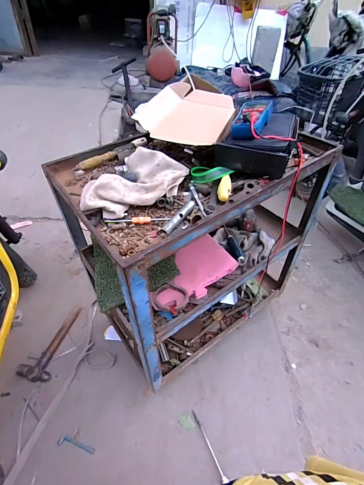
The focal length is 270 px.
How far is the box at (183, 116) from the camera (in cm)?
71.2
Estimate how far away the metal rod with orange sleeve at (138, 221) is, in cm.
55.8
